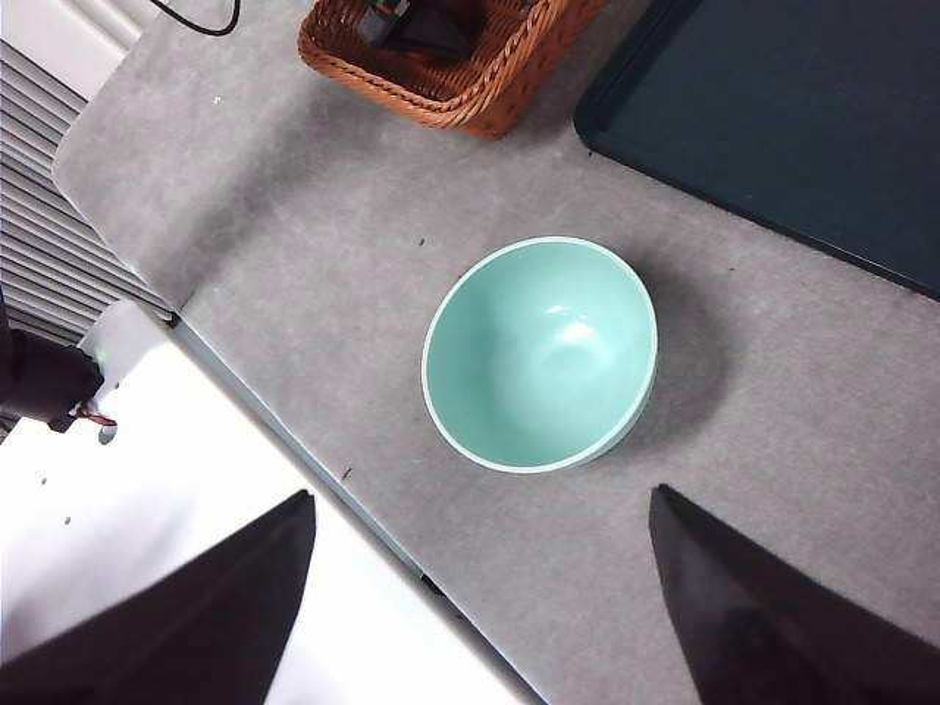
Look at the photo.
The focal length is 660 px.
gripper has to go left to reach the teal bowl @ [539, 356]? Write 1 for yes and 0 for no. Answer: 0
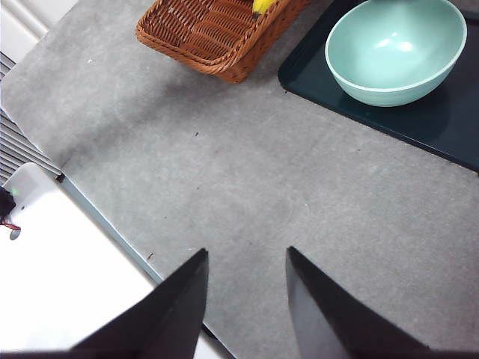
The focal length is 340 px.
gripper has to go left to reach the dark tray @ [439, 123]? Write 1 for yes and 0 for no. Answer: 0
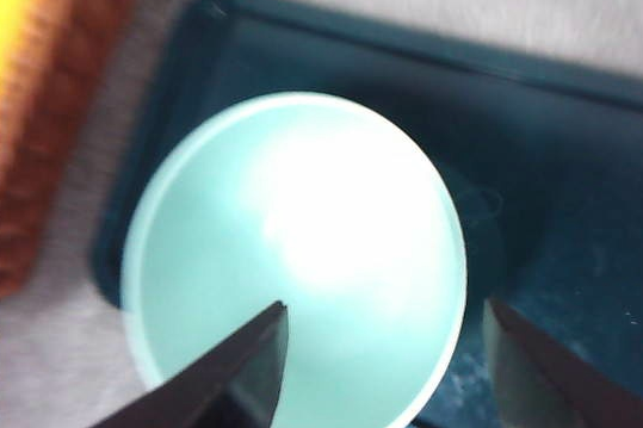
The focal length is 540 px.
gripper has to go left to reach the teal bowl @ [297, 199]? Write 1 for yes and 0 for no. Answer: 1
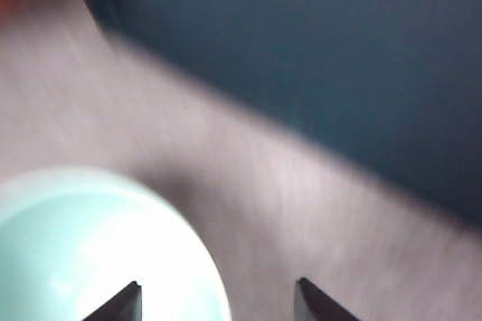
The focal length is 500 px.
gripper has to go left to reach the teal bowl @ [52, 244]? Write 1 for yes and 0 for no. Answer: 1
